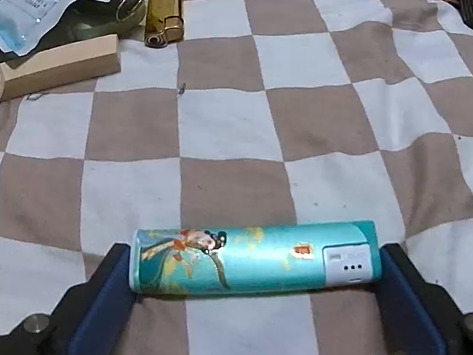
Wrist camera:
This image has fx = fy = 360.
If you scanned the image starting at its left edge, which would you reach last, the teal lighter or the wooden block located at [84, 59]? Answer: the teal lighter
If the wooden block located at [84, 59] slid into the teal lighter, which way would the teal lighter get knocked from the camera's view, left or right? Answer: right
